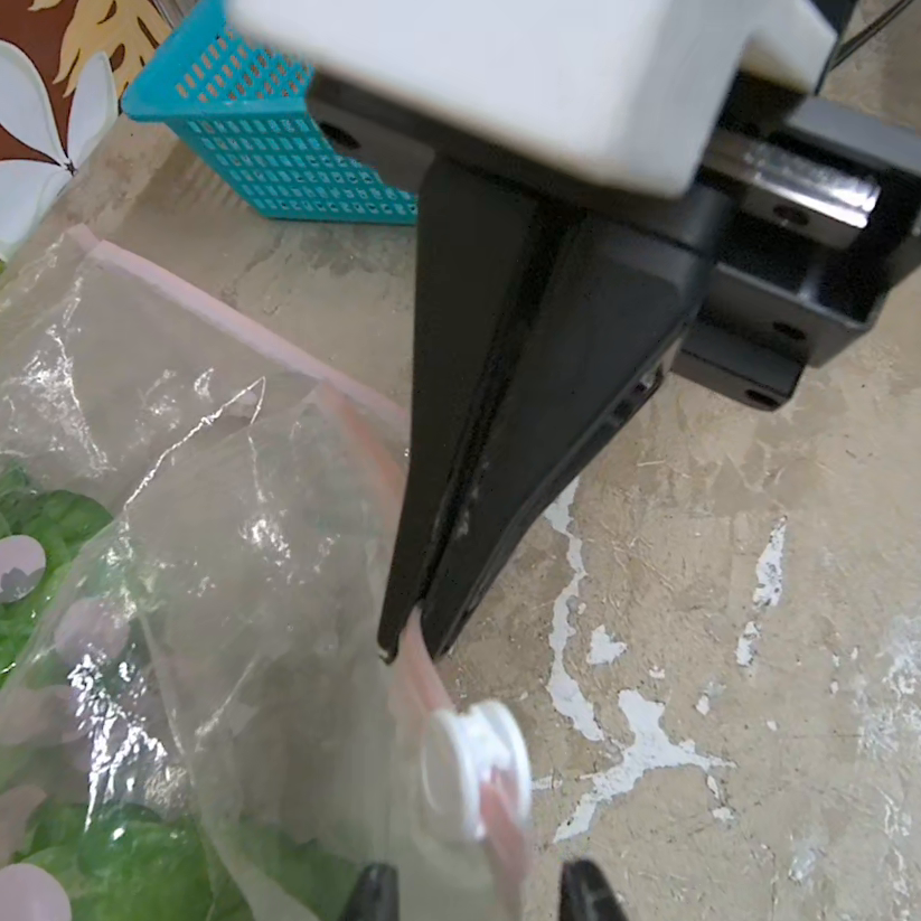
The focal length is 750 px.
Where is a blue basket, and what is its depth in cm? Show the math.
Pixel: (280, 172)
Endpoints: (166, 40), (351, 221)
Size in pixels = √((351 - 166)² + (221 - 40)²) = 259 px
Actual size ≈ 16.2 cm
Distance from the camera = focal length × actual size / size in pixels = 750 × 16.2 / 259 = 46.9 cm
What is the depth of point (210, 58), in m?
0.52
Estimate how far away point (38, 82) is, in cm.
68.0
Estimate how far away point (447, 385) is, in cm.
12.6
